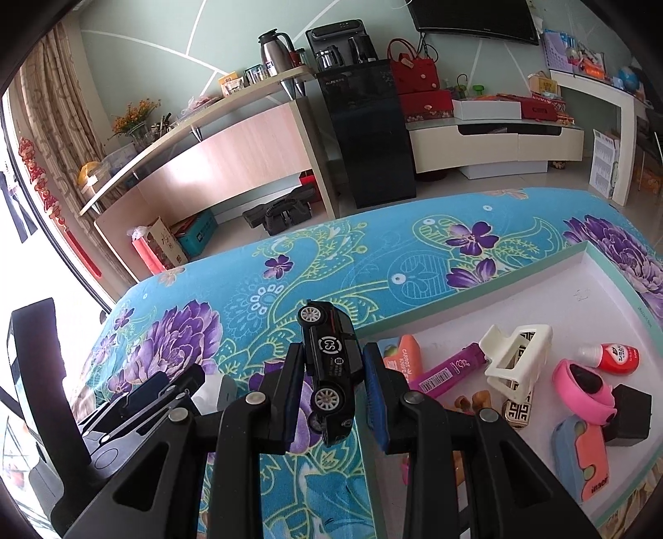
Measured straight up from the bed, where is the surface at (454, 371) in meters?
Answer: 0.023 metres
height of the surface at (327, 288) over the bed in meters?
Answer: 0.000 metres
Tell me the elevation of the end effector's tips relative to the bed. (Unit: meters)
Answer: 0.081 metres
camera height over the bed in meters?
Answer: 0.195 metres
